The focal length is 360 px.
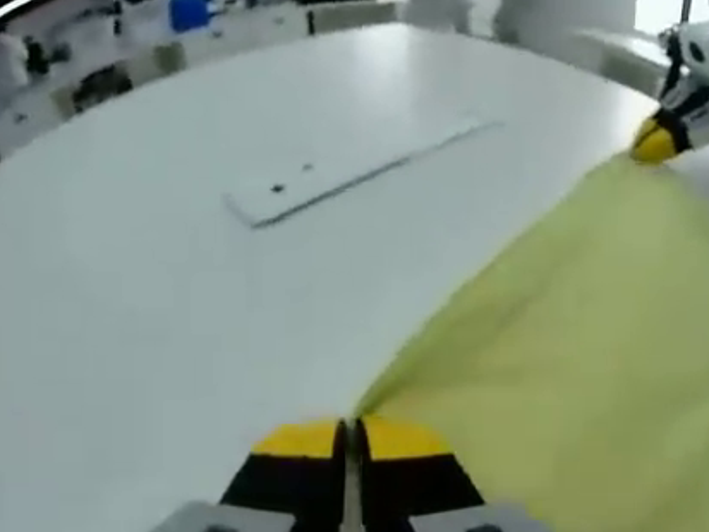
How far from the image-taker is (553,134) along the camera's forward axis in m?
0.318

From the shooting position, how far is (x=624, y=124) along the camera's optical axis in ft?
1.177

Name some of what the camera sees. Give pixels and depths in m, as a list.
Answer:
- white table (127, 325): 0.171 m
- yellow garment (610, 378): 0.125 m

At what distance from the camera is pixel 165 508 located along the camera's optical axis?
0.105 metres

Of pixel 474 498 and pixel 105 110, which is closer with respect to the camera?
pixel 474 498

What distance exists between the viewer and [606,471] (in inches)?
3.79

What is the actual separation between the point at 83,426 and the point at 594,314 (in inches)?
10.14

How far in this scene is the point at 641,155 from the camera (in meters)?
0.270

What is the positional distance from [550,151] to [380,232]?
0.653 feet

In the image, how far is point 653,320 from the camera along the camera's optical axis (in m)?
0.147

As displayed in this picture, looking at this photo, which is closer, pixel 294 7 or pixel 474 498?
pixel 474 498

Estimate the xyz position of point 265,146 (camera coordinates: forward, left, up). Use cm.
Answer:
(30.8, 8.0, 10.7)

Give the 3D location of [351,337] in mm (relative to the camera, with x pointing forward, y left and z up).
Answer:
(163, 1, -32)

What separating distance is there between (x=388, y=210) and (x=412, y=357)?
112mm

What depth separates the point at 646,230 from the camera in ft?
0.648

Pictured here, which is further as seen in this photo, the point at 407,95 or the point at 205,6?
the point at 205,6

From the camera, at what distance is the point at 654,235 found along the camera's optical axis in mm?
193

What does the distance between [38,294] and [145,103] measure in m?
0.433
